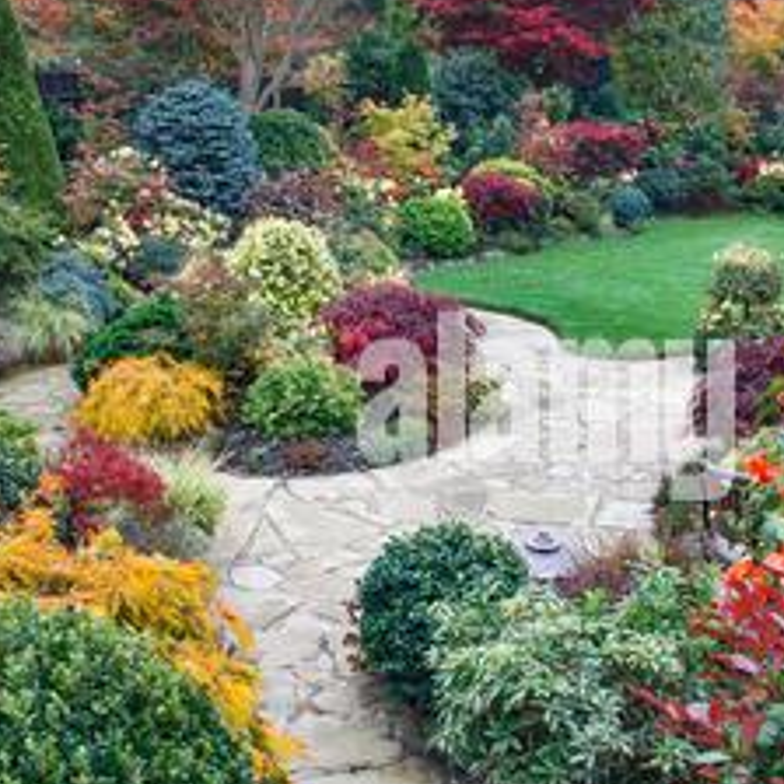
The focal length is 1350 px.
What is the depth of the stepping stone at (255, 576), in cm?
578.5
